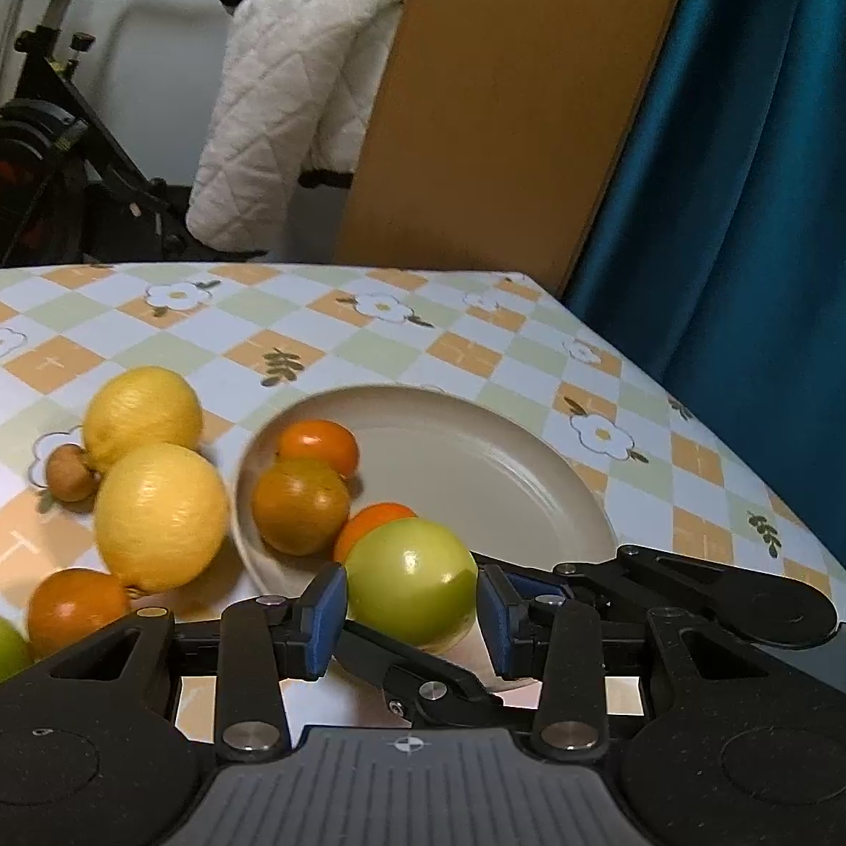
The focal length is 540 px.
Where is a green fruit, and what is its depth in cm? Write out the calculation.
Pixel: (411, 582)
Edge pixels: (387, 635), (440, 524)
Apparent size = sqrt((440 - 387)**2 + (635 - 524)**2) = 123 px
Real size ~ 3.6 cm
Depth = focal length * real size / apparent size = 540 * 3.6 / 123 = 15.8 cm
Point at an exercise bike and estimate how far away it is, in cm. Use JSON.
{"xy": [54, 177], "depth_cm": 86.3}
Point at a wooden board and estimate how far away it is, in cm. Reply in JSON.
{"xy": [511, 104], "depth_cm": 55.3}
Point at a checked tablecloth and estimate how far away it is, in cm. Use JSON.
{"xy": [460, 336], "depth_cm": 46.7}
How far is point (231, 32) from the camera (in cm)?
67.4
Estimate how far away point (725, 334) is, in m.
0.531
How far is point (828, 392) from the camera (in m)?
0.412
